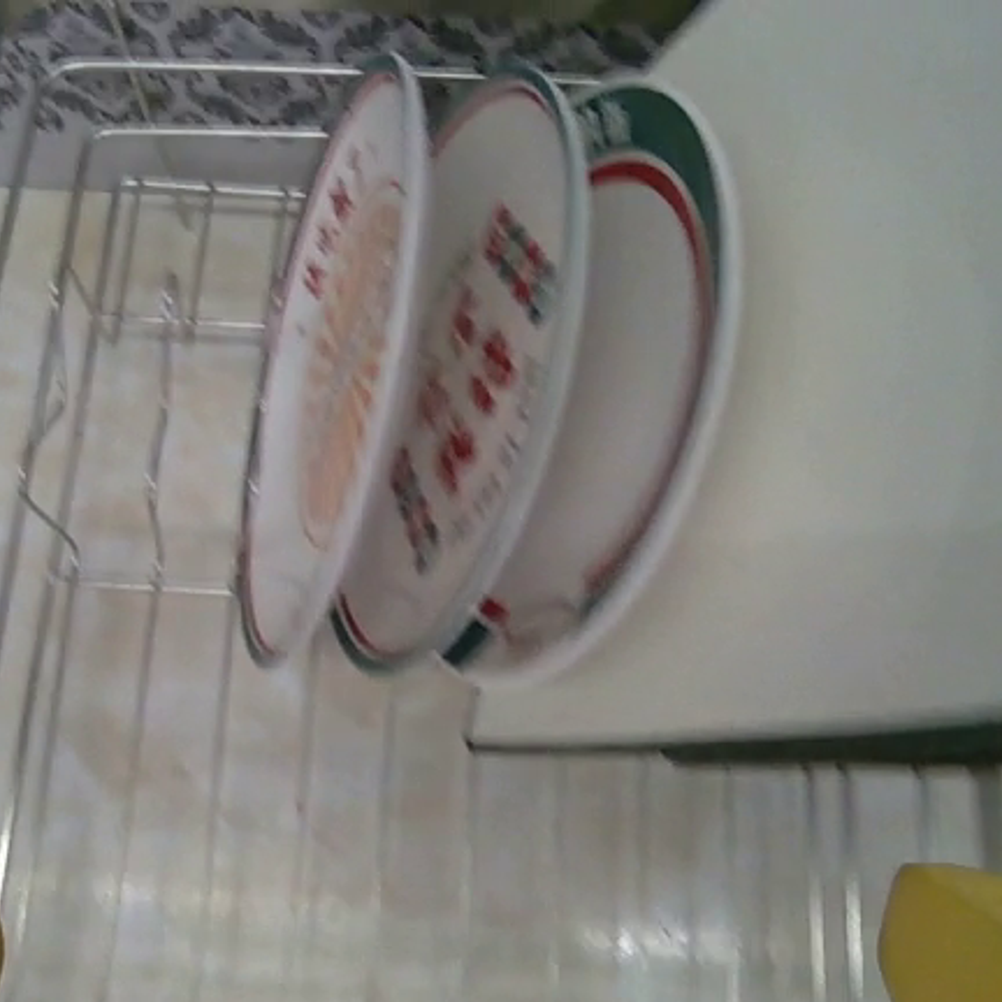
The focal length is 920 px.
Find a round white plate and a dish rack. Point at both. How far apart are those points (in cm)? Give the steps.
Round white plate: at (511, 198), depth ≈ 25.8 cm
Dish rack: at (279, 898), depth ≈ 33.2 cm
Difference across the image ≈ 23.9 cm
Depth difference = 33.2 - 25.8 = 7.4 cm
Straight-line distance = √(difference across the image² + depth difference²) = √(23.9² + 7.4²) = 25.0 cm
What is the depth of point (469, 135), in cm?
27.8
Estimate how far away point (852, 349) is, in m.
0.193
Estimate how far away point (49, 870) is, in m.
0.335
